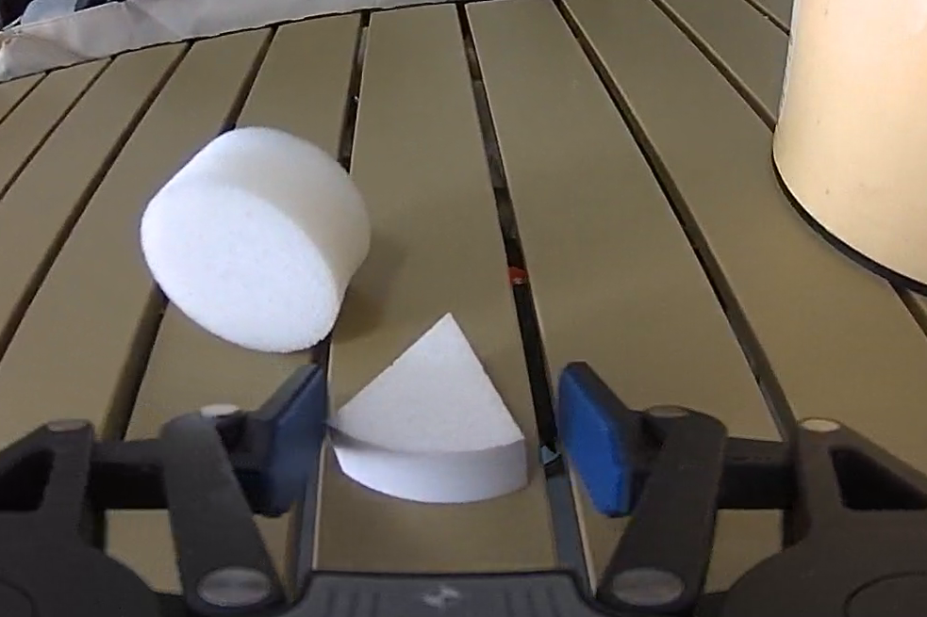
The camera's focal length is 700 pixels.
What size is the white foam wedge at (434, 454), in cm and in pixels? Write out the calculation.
Actual span ≈ 3.6 cm
Edges: (384, 370), (463, 503)
Span in the image = √((463 − 384)² + (503 − 370)²) = 155 px
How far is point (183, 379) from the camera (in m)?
0.194
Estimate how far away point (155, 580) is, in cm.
13.6
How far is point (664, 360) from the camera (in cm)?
18.0
